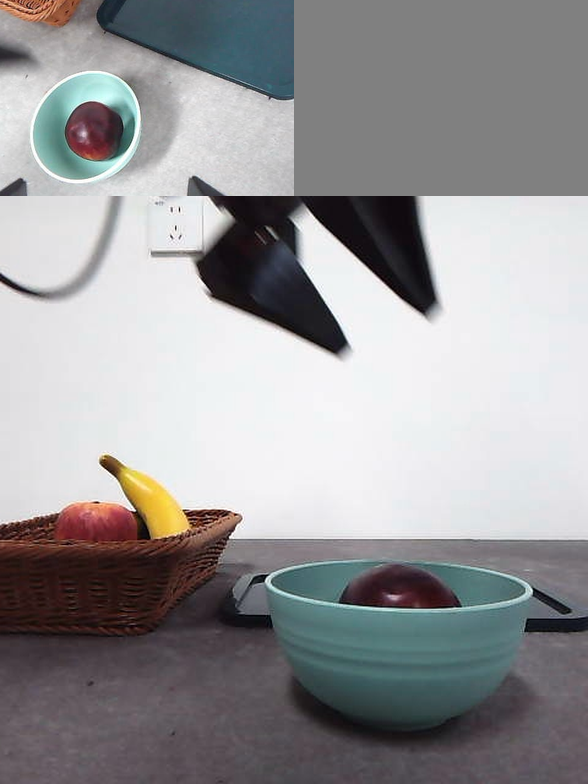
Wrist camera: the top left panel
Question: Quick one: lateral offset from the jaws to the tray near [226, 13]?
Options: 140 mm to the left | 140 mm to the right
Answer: 140 mm to the right

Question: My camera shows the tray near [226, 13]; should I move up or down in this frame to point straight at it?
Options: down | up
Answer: up

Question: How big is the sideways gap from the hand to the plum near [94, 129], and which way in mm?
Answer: 12 mm to the left.

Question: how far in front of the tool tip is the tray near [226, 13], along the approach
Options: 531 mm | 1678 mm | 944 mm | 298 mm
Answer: 298 mm

